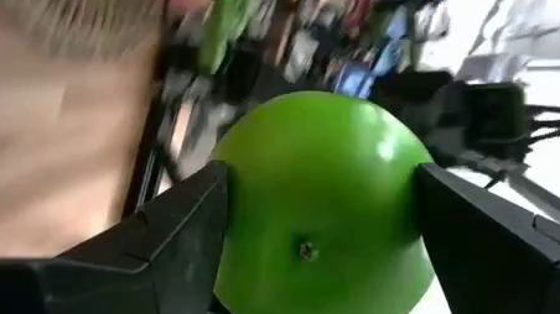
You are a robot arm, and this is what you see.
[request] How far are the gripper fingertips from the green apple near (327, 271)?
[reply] 2.5 cm
